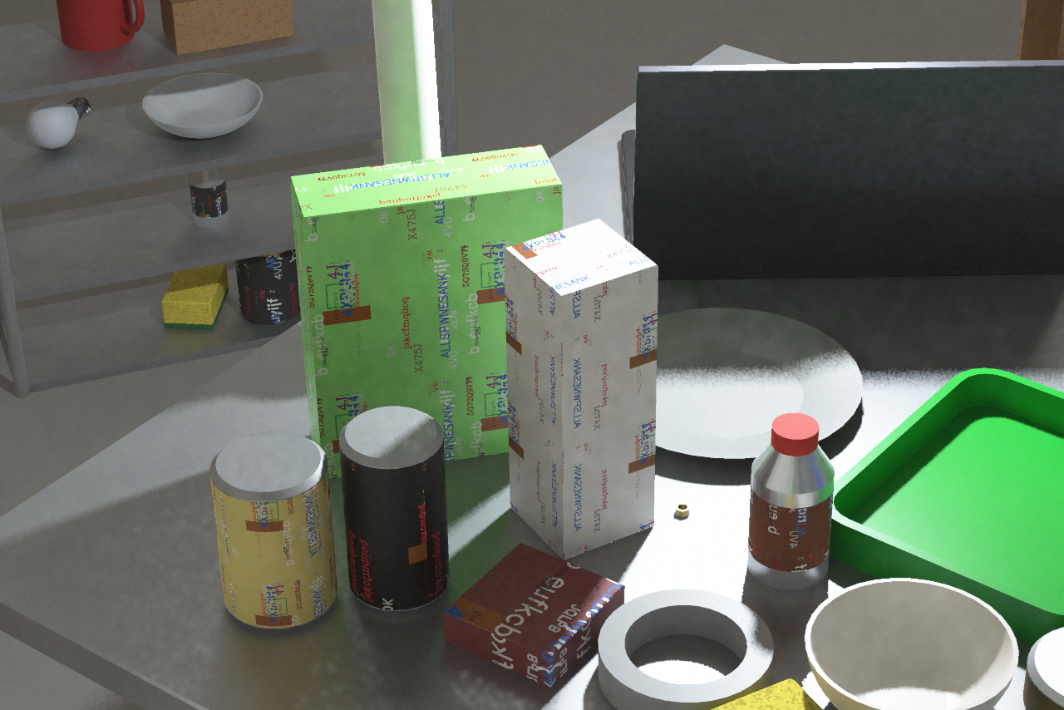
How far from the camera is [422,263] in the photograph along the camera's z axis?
1.58 metres

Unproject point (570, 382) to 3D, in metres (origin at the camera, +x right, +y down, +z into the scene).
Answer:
(0.025, 0.018, 1.507)

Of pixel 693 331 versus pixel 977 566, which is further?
pixel 693 331

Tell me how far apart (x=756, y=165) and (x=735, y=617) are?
1.392 ft

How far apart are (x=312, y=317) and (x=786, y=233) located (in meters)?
0.43

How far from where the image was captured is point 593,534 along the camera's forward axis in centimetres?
158.3

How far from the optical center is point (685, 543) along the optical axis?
5.234 feet

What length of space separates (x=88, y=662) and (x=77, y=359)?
4.976 feet

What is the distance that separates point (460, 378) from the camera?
164.2cm

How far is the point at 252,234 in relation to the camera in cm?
298.9

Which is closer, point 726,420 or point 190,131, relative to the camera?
point 726,420

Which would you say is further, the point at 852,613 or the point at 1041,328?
the point at 1041,328

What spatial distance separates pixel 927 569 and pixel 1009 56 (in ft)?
7.58

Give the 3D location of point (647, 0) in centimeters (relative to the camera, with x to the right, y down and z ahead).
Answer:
(19.0, -58.2, 390.1)

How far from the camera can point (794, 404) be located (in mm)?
1724

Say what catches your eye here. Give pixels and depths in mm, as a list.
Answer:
- laptop (848, 170): 1787 mm
- plate (746, 380): 1752 mm

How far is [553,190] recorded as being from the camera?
5.180 feet

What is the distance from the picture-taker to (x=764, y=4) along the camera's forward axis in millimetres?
3881
